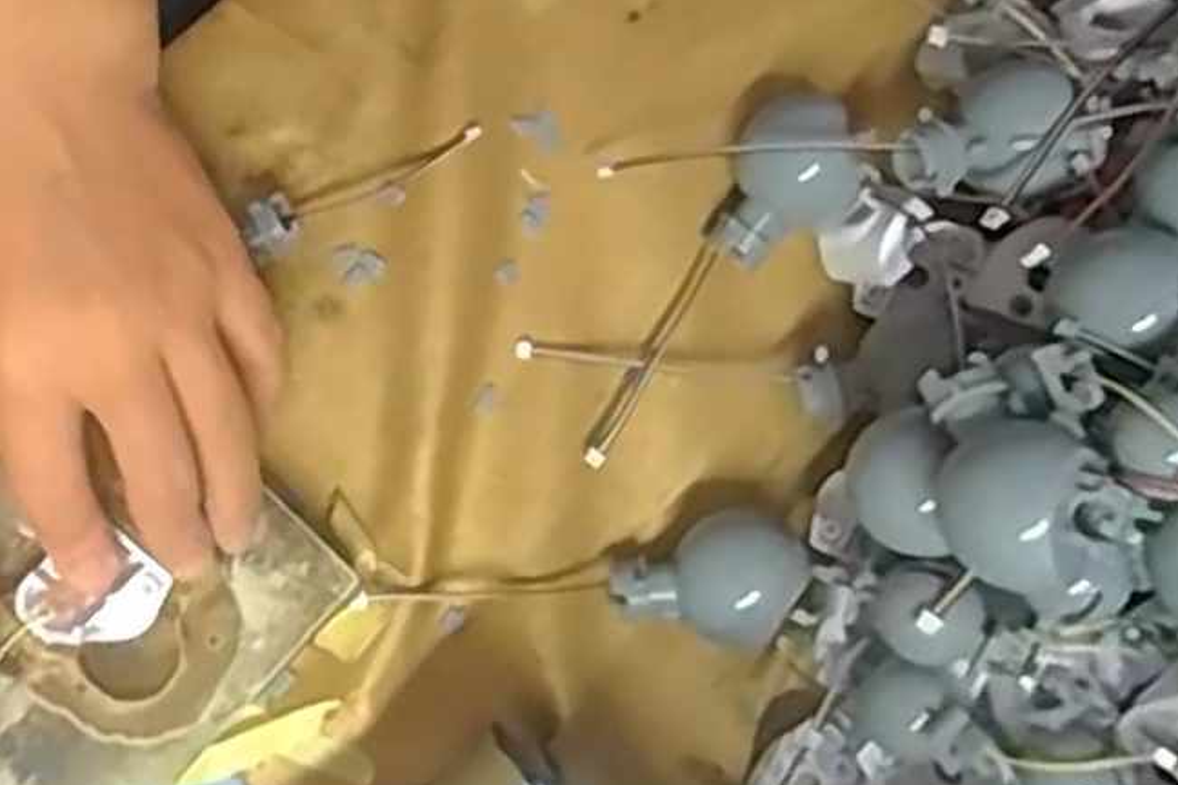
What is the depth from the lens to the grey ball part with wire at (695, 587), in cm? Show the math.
Edges: (381, 578), (783, 630)
Actual size across the line of sight: about 11.0 cm
Apparent size = sqrt((783 - 381)^2 + (630 - 578)^2) = 405 px
Focal length: about 1440 px
Distance = focal length * actual size / apparent size = 1440 * 11.0 / 405 = 39.1 cm
